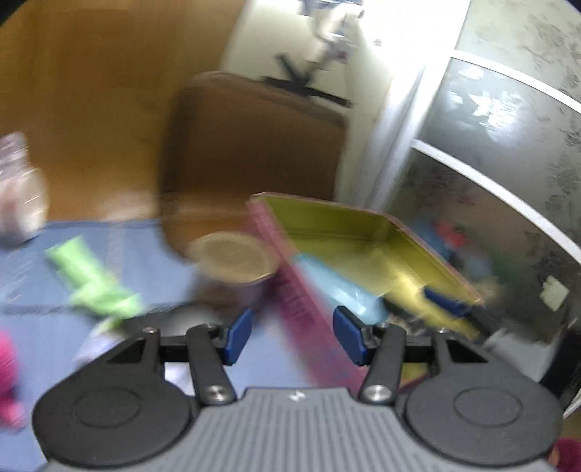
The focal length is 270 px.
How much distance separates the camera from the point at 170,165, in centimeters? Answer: around 38.4 centimeters
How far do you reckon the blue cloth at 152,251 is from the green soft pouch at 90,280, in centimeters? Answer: around 10.8 centimeters
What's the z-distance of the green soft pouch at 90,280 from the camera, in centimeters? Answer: around 20.7 centimeters
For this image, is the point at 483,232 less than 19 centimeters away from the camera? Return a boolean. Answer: false
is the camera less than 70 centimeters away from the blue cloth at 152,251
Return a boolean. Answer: true
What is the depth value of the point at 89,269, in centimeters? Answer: around 22.2 centimeters
